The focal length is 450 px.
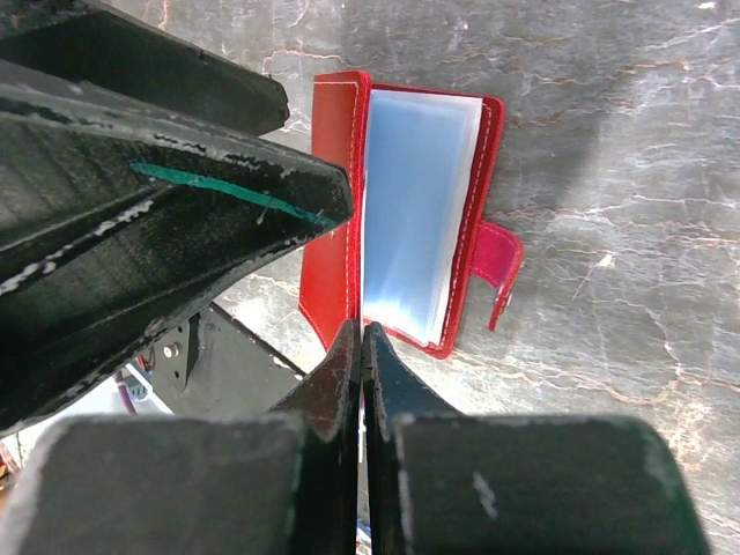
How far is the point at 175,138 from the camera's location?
0.07 metres

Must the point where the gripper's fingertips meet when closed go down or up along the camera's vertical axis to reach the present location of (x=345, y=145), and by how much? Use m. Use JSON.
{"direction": "up", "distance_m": 0.060}

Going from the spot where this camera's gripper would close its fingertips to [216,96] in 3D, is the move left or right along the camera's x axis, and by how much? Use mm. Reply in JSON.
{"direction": "left", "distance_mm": 42}

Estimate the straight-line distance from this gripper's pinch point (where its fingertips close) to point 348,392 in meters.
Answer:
0.06

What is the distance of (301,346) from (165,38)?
16.8 centimetres

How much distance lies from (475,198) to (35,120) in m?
0.13

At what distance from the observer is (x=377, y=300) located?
0.614ft

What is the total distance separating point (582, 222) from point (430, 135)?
0.198ft

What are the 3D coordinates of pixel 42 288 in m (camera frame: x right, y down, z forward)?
(-0.057, 0.002, 0.079)

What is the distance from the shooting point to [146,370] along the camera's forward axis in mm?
357

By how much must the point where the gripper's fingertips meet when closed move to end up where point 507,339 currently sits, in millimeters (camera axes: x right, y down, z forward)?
(56, 6, 27)

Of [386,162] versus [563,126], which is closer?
[563,126]

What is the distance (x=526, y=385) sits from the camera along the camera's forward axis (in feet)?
0.58

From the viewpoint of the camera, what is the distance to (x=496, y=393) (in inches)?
7.28

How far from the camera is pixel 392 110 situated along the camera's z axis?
0.17m

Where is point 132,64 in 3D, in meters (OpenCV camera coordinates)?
(-0.063, -0.057, 0.120)

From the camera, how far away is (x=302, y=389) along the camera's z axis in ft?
0.30

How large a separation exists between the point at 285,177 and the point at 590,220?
0.11m

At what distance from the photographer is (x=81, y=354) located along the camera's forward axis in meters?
0.09

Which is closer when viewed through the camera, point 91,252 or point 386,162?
point 91,252

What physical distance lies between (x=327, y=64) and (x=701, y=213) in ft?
0.50

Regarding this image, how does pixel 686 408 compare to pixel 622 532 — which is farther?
pixel 686 408

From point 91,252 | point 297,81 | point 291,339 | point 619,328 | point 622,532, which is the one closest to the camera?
point 622,532

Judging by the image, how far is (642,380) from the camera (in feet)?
0.49

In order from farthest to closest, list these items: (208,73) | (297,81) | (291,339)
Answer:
(291,339)
(297,81)
(208,73)

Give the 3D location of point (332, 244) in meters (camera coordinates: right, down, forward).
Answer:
(-0.013, -0.013, 0.168)

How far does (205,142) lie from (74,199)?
0.02 meters
